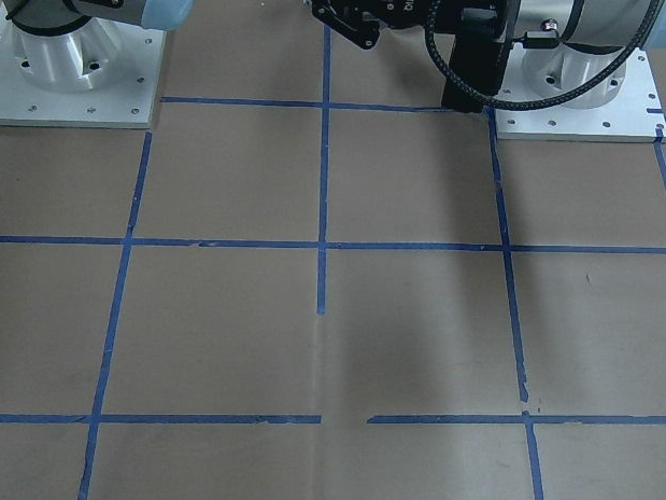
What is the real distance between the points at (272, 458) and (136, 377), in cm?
18.9
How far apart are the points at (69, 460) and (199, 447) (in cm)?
13.9
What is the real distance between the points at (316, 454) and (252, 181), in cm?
39.7
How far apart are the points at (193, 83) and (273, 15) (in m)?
0.181
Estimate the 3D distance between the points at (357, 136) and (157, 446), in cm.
51.0
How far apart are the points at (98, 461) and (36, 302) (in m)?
0.227
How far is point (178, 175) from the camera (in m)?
1.018
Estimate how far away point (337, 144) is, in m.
1.048
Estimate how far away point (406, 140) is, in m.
1.056
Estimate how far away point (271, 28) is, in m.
1.163
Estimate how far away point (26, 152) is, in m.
1.028
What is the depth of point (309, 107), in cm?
108.8
